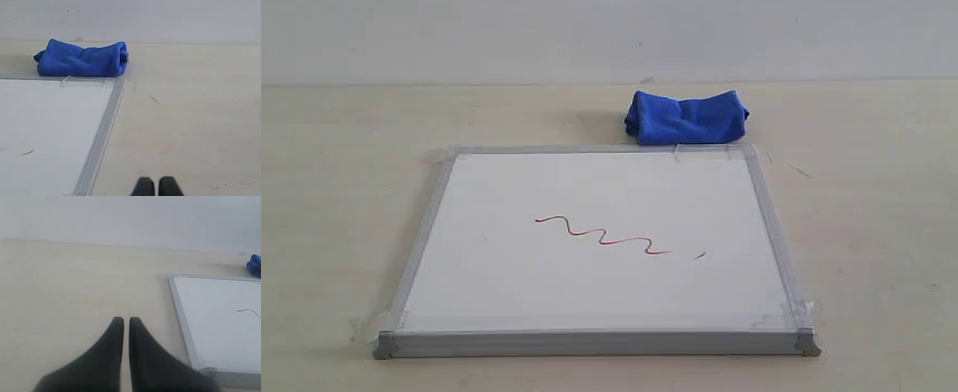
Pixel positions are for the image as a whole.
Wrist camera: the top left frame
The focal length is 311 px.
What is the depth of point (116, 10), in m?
0.629
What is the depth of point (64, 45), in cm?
56.9
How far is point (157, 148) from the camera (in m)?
0.399
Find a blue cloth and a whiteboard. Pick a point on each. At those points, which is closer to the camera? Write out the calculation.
Blue cloth: at (83, 58), depth ≈ 54.5 cm
Whiteboard: at (29, 148), depth ≈ 39.8 cm
Compare the depths: 39.8 < 54.5
Closer to the camera: whiteboard
